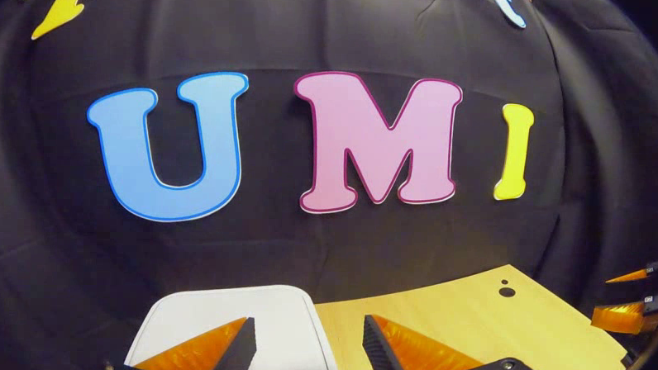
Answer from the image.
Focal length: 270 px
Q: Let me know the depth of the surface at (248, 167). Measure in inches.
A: 19.1 in
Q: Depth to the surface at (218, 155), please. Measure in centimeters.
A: 45.9 cm
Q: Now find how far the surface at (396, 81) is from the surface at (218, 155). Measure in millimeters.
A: 382 mm
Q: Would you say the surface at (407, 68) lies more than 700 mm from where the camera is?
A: nope
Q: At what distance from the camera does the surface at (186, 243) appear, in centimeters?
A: 50.0 cm
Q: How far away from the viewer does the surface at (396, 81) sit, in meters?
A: 0.483 m
